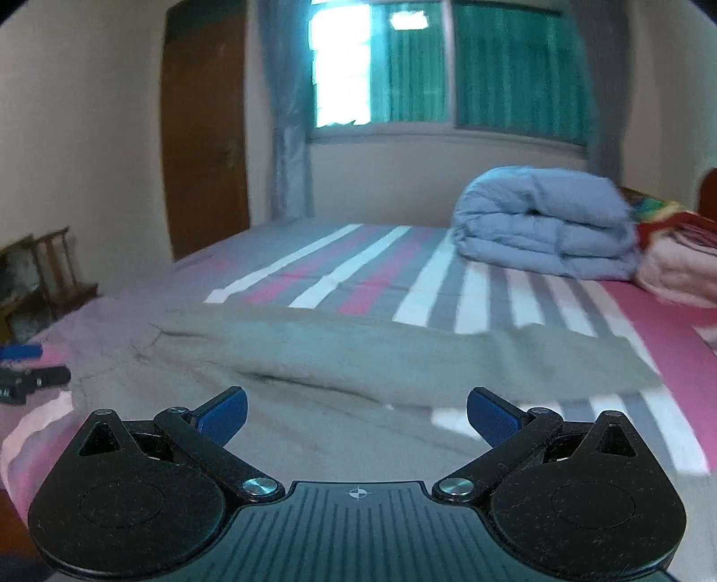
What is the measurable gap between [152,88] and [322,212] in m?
1.86

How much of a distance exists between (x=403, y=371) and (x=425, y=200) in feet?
4.90

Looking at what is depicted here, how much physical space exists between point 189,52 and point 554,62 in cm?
244.9

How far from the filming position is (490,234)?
0.82 m

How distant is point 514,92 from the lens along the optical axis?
4.590ft

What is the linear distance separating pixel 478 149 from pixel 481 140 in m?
0.06

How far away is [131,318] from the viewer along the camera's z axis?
56.1cm

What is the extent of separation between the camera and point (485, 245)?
32.49 inches

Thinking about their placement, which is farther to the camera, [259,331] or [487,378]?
[259,331]

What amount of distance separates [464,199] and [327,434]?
2.398ft

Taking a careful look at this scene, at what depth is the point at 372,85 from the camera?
1631 mm

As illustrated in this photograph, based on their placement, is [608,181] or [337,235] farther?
[337,235]

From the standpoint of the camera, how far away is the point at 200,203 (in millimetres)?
2123

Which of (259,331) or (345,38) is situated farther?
(345,38)

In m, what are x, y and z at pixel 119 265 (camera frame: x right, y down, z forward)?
(-1.817, -0.300, 2.017)

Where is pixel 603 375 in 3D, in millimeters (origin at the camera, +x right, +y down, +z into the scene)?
(345, 101, 372)

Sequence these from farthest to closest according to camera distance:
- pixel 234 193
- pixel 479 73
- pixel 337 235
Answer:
pixel 234 193, pixel 479 73, pixel 337 235

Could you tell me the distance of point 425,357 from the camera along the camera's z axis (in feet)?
1.45

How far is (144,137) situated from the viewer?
1.95 meters

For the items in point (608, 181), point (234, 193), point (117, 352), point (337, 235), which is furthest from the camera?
point (234, 193)

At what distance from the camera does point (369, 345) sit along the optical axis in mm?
475

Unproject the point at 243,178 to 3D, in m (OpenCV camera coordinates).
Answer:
(-0.760, -0.819, 1.954)

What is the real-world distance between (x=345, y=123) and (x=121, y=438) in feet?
6.45
